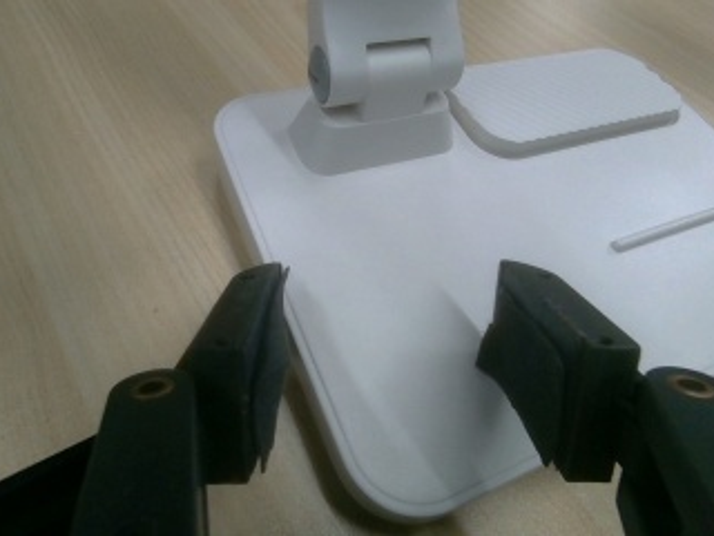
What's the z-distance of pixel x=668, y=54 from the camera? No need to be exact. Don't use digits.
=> Two hundred forty-five millimetres
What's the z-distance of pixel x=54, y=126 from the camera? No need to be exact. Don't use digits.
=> One hundred forty-eight millimetres
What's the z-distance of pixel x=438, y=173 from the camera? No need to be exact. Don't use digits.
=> One hundred thirty-six millimetres
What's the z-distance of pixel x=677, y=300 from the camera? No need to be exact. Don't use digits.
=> One hundred twenty-five millimetres
